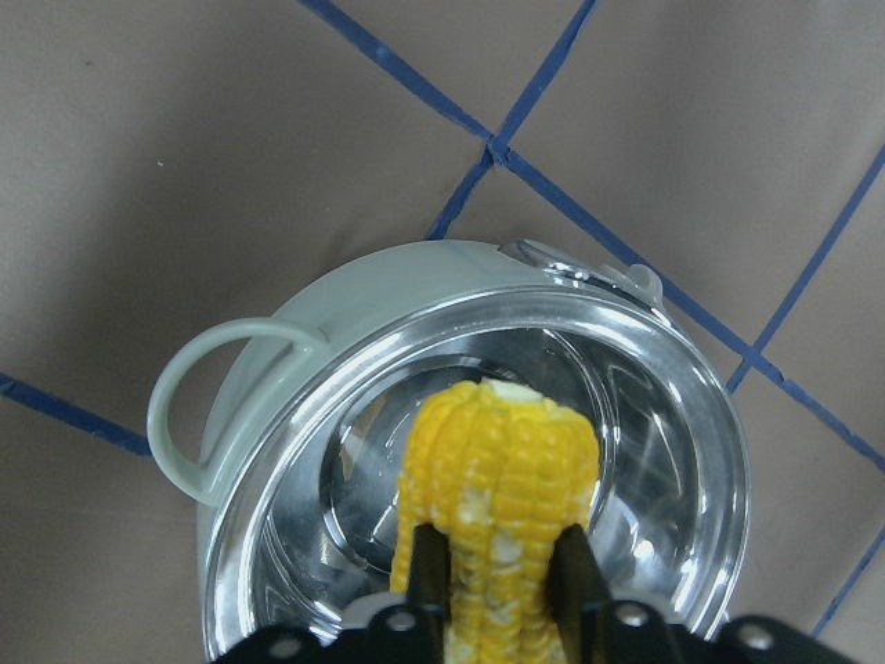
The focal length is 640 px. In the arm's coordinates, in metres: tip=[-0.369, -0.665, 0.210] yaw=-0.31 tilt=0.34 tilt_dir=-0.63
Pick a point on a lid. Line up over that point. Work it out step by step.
Lid: pixel (661, 462)
Going straight down, the gripper lands at: (495, 564)
Error right in the picture ≈ 0.141 m
Error up in the picture ≈ -0.045 m (as if seen from straight overhead; perspective puts the point's pixel above the landing spot)
Picture right, in the arm's axes = (cos(yaw), sin(yaw)) = (cos(-0.31), sin(-0.31)) = (0.952, -0.305)
Picture up, in the arm's axes = (-sin(yaw), cos(yaw)) = (0.305, 0.952)
Move = error right × picture right + error up × picture up = 0.141 × (0.952, -0.305) + (-0.045) × (0.305, 0.952) = (0.121, -0.086) m
Target = tip + move = (-0.369, -0.665) + (0.121, -0.086) = (-0.248, -0.751) m
Length of the move = √(0.121² + (-0.086)²) = 0.148 m
Lined up to begin with (within 0.02 m)? 0.148 ≥ 0.02, so no
